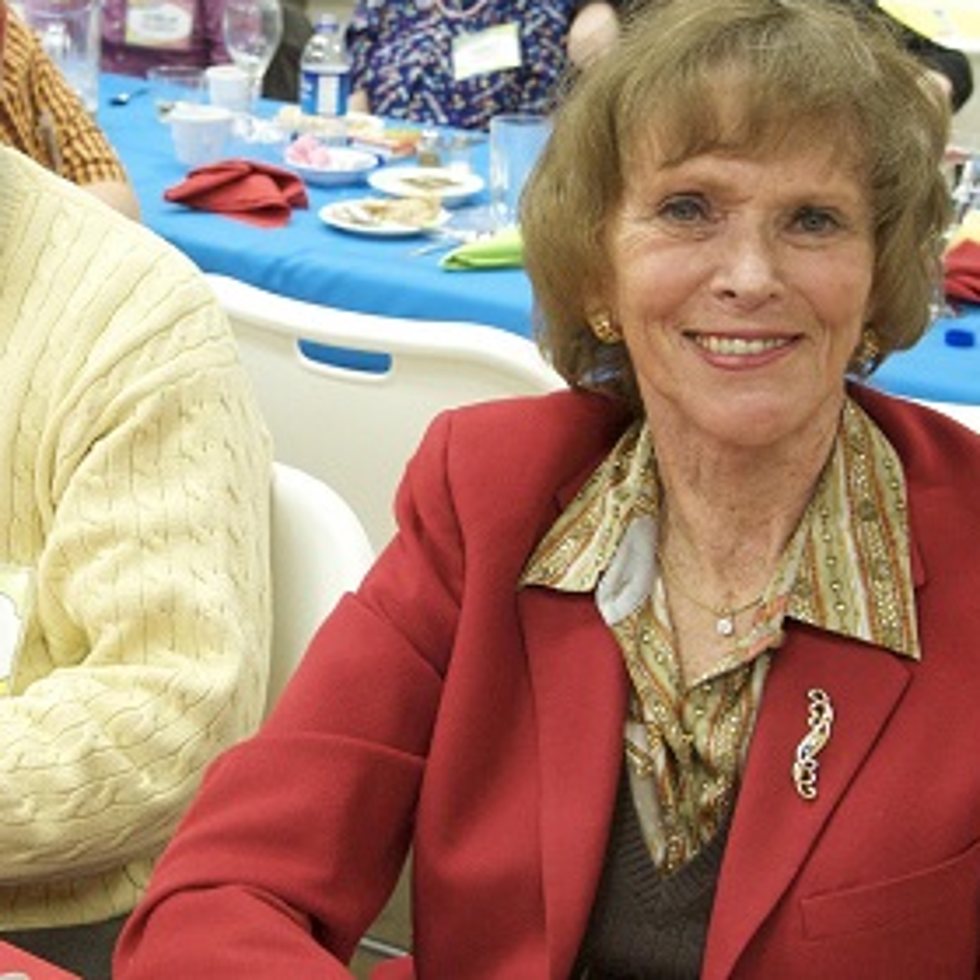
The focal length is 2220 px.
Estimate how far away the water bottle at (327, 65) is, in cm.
487.1
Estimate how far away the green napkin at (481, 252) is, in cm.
375.2
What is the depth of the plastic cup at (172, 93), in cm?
513.3
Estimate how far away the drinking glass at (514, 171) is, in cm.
393.0
